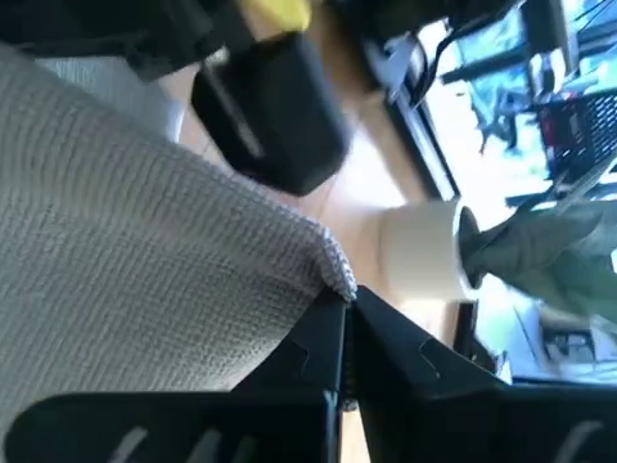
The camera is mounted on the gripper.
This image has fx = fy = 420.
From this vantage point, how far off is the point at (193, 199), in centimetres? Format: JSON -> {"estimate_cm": 10}
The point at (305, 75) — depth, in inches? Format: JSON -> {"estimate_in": 4}
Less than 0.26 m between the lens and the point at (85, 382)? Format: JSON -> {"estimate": true}
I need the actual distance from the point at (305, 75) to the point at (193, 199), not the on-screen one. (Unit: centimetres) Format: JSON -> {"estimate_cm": 4}
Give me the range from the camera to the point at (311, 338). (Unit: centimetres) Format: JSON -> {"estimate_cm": 7}
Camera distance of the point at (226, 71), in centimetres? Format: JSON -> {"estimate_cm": 11}
